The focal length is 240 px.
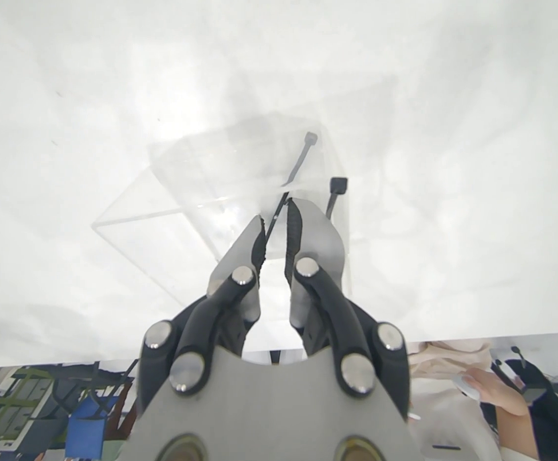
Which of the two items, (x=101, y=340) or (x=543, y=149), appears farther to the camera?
(x=101, y=340)

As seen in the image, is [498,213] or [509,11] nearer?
[509,11]

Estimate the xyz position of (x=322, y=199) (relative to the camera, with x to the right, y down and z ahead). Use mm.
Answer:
(26, -18, 122)

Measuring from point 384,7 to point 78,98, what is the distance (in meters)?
0.117

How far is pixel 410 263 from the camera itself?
164 mm

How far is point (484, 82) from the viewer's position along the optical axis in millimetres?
81

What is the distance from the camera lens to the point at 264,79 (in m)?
0.081

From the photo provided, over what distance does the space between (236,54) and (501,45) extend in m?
0.092

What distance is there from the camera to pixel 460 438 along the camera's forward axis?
72.9cm

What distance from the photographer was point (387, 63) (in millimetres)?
77

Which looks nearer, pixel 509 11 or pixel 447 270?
pixel 509 11

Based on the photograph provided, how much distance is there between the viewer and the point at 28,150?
0.104m

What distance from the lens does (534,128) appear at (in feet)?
0.302

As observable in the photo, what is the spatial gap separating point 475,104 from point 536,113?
0.028 meters

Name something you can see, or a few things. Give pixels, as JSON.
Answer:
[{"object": "clear acrylic stand", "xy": [183, 188]}]

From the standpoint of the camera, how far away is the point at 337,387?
2.46 inches

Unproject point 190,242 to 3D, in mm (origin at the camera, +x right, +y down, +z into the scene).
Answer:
(-59, 8, 152)

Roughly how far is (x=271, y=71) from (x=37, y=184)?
13.8 cm
